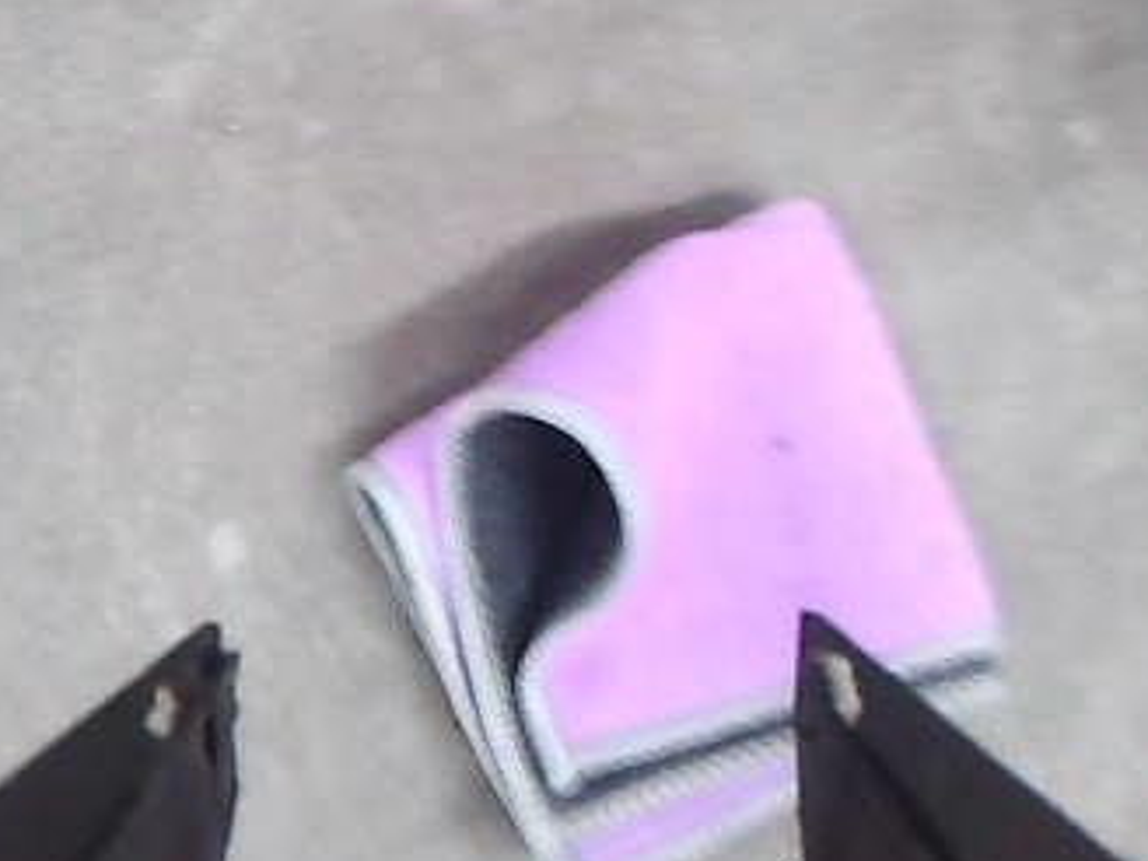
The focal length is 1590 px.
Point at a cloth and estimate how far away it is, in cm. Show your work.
Location: (698, 537)
Opposite edges: (441, 681), (921, 421)
Size in the image = sqrt((921 - 441)^2 + (681 - 421)^2) = 546 px
Real size ≈ 12.6 cm
Depth = focal length * real size / size in the image = 1590 * 12.6 / 546 = 36.7 cm
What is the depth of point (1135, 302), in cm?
42.8
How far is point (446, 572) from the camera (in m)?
0.338
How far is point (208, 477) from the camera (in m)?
0.348
